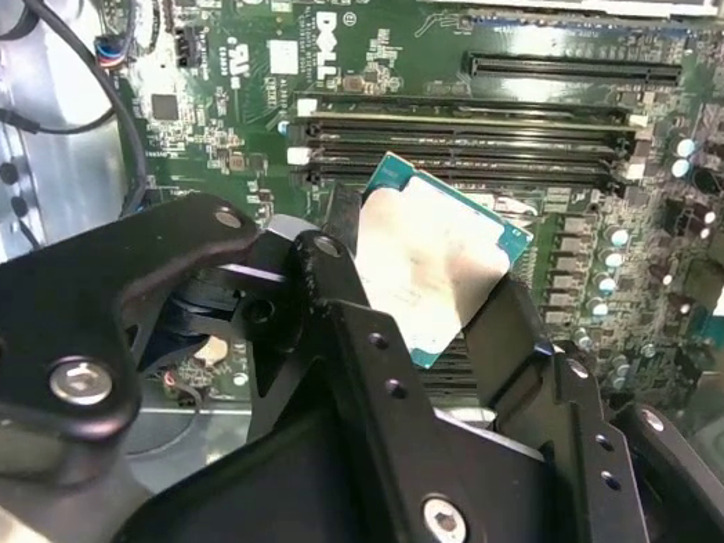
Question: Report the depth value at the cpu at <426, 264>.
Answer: Approx. 145 mm

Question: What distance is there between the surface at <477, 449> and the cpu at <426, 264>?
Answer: Approx. 67 mm

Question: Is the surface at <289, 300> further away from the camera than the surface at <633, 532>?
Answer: Yes

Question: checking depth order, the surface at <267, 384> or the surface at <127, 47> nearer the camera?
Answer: The surface at <267, 384>

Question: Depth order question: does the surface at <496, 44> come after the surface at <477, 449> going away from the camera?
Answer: Yes

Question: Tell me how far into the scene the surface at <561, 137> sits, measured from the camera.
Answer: Approx. 247 mm

